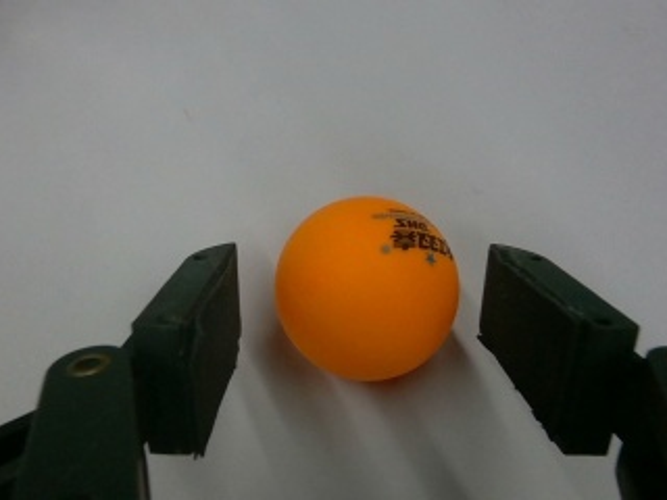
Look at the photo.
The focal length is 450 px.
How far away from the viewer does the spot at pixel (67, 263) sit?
119 mm
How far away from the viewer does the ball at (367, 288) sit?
84 mm
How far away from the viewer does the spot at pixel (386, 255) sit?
85 mm
